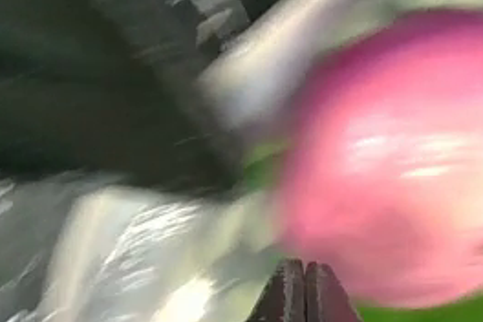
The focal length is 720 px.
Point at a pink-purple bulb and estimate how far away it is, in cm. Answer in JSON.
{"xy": [445, 152], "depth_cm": 14.3}
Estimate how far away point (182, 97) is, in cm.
11.7
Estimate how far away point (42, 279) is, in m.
0.356
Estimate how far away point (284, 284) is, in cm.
12.6
